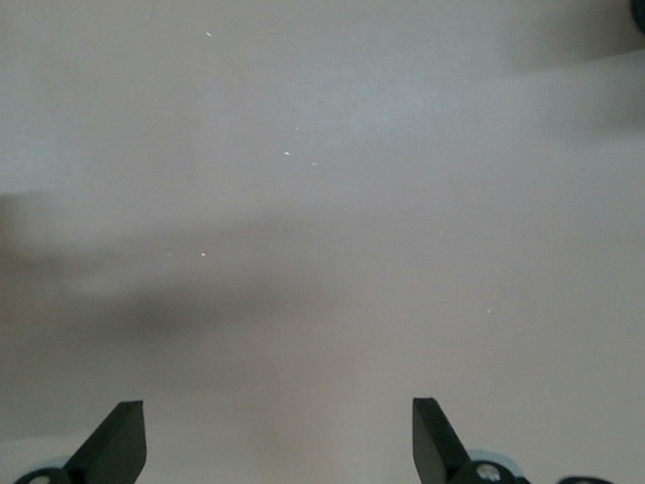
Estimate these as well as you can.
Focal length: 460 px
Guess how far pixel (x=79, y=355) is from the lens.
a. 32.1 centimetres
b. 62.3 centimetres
b
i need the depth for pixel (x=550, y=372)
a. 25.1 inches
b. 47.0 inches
a
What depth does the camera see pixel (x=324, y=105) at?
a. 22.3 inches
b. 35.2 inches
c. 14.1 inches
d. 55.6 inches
a
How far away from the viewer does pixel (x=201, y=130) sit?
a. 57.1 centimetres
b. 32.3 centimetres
a
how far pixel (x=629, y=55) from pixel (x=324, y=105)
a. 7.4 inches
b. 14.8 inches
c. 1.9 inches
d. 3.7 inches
b
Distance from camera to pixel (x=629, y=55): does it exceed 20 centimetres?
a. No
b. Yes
b
